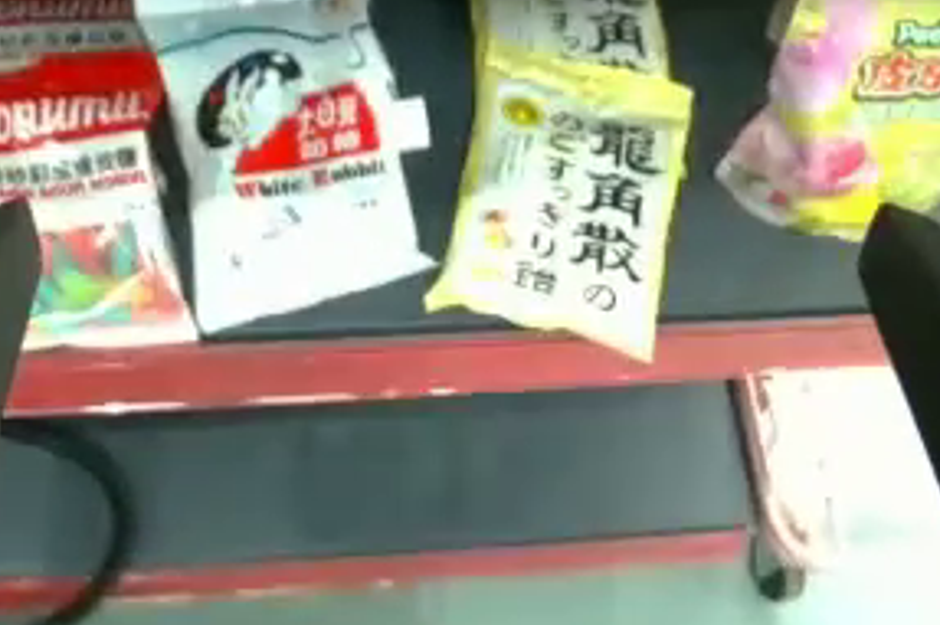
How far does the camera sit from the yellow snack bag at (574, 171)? 64.1 cm
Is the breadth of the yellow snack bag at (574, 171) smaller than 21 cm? yes
